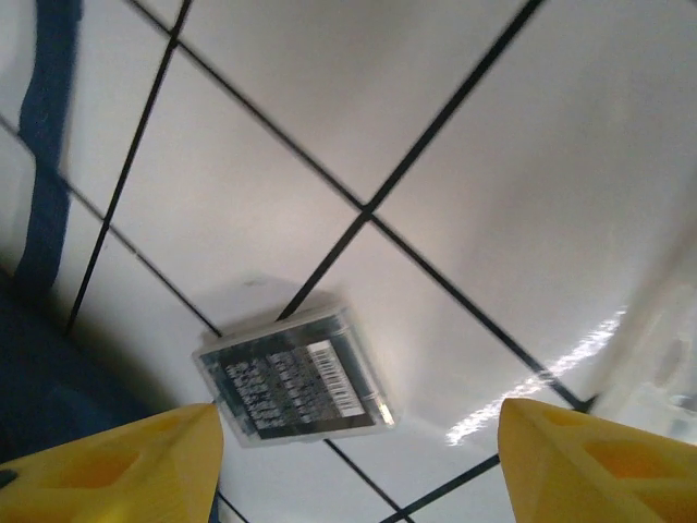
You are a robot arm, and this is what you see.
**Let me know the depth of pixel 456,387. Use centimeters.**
Around 16.2 cm

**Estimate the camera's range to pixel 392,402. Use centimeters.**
Around 17.3 cm

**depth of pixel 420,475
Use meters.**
Around 0.184 m

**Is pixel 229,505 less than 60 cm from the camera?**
Yes

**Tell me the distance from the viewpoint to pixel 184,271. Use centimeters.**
Around 20.2 cm

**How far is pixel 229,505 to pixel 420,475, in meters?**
Around 0.133 m

